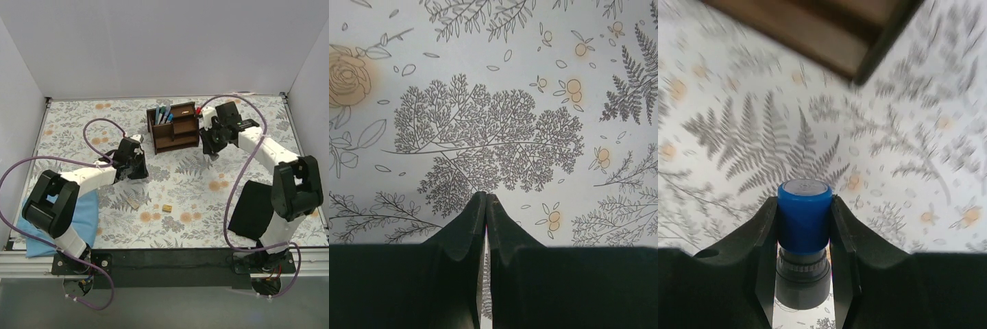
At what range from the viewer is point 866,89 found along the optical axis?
23.9 centimetres

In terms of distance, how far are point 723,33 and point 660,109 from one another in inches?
3.58

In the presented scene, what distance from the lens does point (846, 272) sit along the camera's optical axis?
0.227ft

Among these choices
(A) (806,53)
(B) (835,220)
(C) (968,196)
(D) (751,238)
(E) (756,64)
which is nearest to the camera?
(D) (751,238)

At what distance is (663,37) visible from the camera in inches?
9.03

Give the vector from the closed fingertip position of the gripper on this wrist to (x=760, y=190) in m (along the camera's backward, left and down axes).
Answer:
(-0.107, 0.050, 0.004)

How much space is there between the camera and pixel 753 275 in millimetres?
62

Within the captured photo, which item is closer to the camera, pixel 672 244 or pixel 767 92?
pixel 767 92

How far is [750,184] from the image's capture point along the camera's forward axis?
25.4cm

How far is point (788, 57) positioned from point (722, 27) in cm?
6.2

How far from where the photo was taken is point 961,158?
9.87 inches

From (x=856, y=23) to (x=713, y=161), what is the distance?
170 mm

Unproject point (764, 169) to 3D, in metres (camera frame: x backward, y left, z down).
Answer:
(-0.251, 0.055, 0.004)

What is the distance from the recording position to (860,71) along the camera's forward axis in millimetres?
191

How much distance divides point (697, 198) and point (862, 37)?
0.204 metres

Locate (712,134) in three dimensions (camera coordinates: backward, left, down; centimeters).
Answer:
(-24.5, 10.2, -2.8)

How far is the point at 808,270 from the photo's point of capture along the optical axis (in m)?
0.127

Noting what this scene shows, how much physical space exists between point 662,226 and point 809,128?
0.177 metres

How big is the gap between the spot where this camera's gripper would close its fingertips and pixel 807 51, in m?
0.109

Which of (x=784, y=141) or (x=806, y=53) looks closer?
(x=806, y=53)

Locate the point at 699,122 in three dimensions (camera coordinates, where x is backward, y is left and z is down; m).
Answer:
(-0.243, 0.114, -0.039)

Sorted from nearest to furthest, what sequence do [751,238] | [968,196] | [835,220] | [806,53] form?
[751,238], [835,220], [806,53], [968,196]

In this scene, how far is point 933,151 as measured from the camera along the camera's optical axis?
0.819ft

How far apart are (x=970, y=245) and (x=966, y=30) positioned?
196 mm

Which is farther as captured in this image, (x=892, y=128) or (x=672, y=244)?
(x=672, y=244)

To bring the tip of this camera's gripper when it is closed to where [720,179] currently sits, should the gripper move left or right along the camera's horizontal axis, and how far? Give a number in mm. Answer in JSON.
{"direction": "left", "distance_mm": 89}

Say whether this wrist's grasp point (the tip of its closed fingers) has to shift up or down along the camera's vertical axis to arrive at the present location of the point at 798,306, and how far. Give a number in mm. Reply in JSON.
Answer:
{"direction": "down", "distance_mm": 49}
